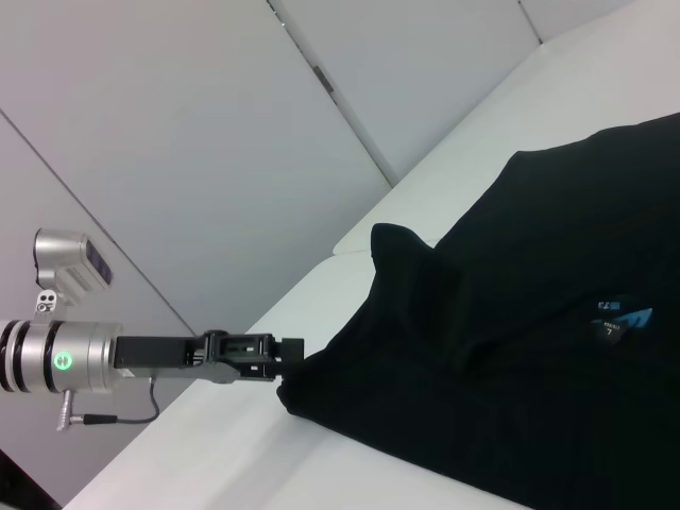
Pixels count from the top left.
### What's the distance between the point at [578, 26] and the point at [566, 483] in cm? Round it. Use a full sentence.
The 3D distance between the point at [578, 26] and the point at [566, 483] comes to 96 cm.

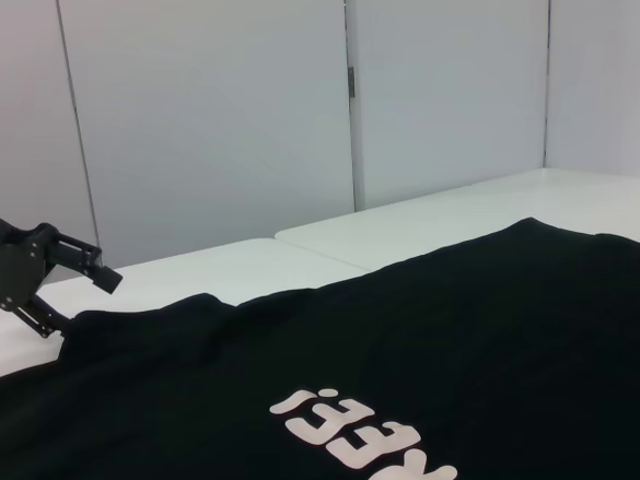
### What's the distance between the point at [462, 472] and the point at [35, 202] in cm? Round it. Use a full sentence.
The 3D distance between the point at [462, 472] and the point at [35, 202] comes to 78 cm.

